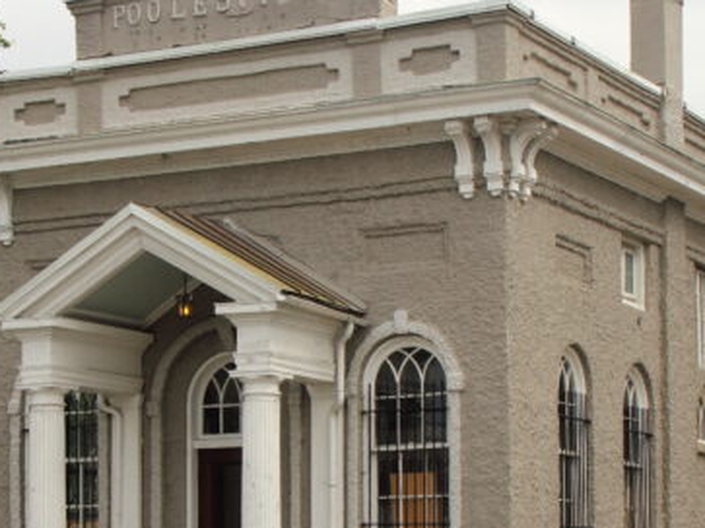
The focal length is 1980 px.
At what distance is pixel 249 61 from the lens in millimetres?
21314

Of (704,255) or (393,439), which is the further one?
(704,255)

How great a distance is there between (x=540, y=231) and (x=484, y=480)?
2.74 meters

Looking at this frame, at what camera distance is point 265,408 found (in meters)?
19.3

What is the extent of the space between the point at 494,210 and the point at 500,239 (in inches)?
12.1

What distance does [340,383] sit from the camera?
20374 millimetres

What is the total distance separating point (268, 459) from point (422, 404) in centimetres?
193

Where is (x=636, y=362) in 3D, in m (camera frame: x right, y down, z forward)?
(3.28, 1.13, 22.82)

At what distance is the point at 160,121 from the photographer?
71.3 feet

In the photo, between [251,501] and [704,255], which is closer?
[251,501]

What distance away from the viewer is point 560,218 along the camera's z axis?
21081 millimetres

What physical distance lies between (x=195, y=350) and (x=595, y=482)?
182 inches

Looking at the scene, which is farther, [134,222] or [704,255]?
[704,255]

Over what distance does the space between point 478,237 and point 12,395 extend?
19.7ft

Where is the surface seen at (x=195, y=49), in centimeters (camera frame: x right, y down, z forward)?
(-171, -233, 2154)

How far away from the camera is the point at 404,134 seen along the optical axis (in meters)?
20.3

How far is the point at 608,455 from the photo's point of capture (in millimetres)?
21906

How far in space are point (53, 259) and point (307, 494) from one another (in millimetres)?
4250

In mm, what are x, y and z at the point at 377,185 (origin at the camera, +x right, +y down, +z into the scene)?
(262, -815, 20529)

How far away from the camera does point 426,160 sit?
2030 centimetres

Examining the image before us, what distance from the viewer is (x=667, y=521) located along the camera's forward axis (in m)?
23.1
